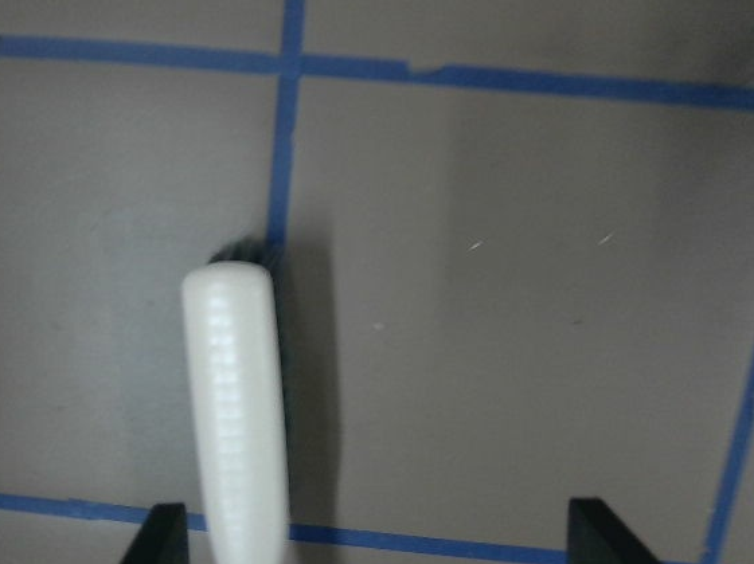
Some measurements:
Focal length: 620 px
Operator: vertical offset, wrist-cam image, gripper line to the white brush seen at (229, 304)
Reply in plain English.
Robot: In the gripper frame, the vertical correction needed to align with the white brush seen at (229, 304) is 4.4 cm up.
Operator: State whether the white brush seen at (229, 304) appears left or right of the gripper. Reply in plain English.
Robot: To grasp the white brush seen at (229, 304), the jaws have to slide left.
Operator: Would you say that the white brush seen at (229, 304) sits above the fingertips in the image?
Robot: Yes.
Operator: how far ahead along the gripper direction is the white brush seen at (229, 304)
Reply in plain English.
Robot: Along the tool axis, the white brush seen at (229, 304) sits beyond the tool tip by 10.0 cm.
